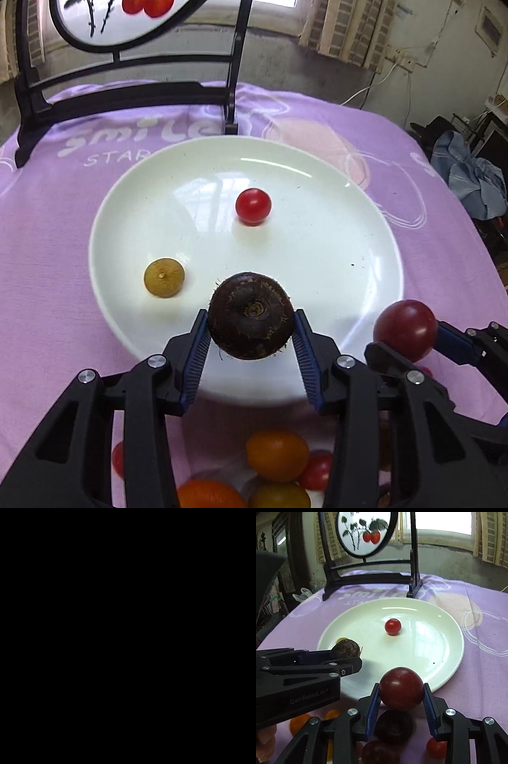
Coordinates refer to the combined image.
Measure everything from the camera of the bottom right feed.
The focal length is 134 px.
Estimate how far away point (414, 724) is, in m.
0.151
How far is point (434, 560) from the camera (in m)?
0.782
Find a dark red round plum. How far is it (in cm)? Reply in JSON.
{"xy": [401, 688], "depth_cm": 9.7}
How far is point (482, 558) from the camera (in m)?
0.549
